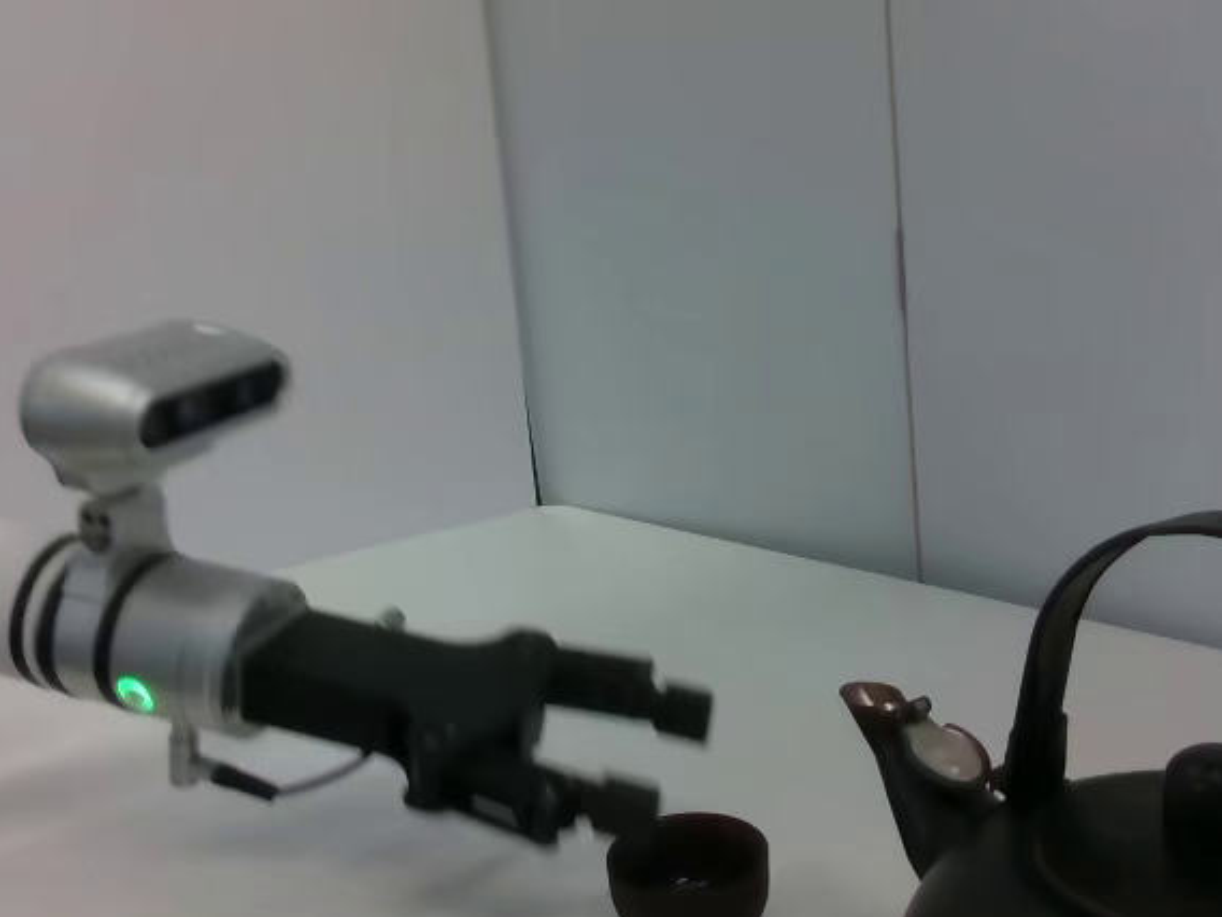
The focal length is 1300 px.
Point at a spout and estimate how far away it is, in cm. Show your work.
Position in the image: (936, 769)
Endpoints: (883, 780), (977, 742)
Span in the image = √((977 - 883)² + (780 - 742)²) = 101 px
Physical span ≈ 2.4 cm
Depth = focal length · physical span / span in the image = 1300 · 2.4 / 101 = 30.9 cm
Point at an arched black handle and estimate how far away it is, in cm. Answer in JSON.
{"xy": [1038, 752], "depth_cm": 28.3}
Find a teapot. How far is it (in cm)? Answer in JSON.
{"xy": [1085, 905], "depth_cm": 23.8}
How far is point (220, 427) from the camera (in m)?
0.42
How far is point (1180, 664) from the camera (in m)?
0.60
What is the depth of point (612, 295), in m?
0.94
